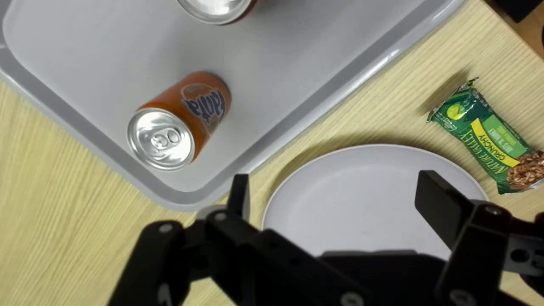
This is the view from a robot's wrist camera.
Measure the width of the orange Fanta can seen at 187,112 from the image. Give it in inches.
2.2
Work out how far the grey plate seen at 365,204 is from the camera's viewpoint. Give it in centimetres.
36.2
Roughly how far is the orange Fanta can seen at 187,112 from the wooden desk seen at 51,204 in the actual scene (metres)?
0.335
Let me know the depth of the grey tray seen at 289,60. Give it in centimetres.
29.7
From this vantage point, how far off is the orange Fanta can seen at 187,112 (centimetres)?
23.5
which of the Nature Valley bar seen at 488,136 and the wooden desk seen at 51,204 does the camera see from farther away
wooden desk
